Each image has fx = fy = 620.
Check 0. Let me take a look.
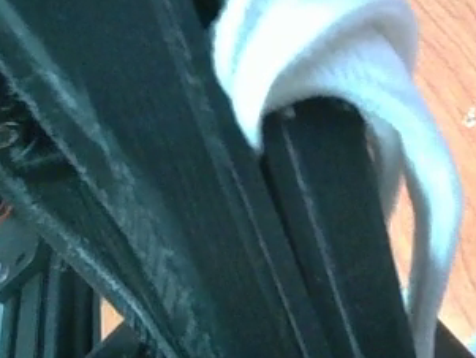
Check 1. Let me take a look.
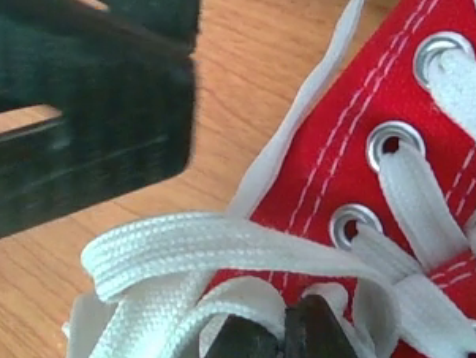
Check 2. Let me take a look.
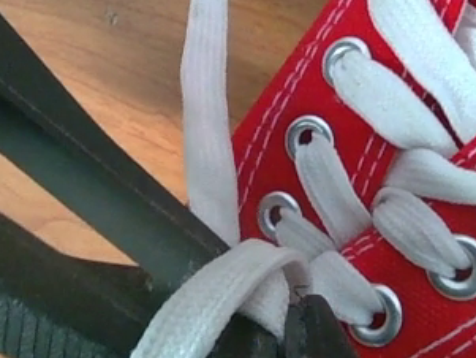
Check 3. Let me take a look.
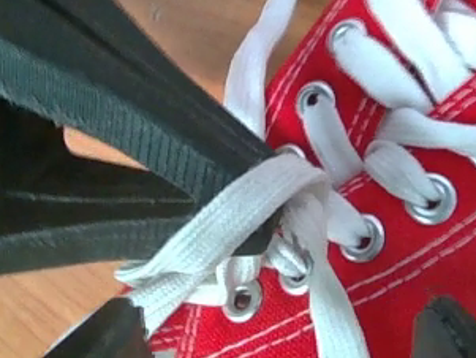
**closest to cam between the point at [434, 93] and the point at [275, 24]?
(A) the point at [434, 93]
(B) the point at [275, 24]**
A

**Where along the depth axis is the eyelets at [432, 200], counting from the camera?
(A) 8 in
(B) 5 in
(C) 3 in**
B

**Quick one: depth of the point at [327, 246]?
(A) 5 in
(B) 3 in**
A

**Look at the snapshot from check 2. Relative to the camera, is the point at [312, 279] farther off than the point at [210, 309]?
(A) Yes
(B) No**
A

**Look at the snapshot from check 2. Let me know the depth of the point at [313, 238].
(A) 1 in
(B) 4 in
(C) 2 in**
B

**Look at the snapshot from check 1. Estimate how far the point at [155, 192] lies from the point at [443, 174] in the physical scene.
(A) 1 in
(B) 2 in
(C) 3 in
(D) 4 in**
D

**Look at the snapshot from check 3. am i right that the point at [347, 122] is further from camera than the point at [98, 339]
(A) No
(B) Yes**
B

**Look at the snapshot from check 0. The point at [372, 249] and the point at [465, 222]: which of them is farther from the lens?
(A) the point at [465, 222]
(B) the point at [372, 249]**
A

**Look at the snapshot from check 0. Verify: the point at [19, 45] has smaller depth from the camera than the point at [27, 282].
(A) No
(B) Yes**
B

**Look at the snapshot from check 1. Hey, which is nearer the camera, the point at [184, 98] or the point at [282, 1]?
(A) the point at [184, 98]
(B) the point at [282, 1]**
A

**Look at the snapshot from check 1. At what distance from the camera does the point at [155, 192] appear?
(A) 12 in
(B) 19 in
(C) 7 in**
C

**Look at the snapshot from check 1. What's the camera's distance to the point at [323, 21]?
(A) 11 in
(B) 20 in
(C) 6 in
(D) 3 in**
C

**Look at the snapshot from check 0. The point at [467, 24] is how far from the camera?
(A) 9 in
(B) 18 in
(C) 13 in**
A

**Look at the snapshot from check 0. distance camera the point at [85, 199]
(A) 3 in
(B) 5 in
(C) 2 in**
A

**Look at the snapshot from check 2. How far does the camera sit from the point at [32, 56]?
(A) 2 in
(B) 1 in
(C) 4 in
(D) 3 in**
C

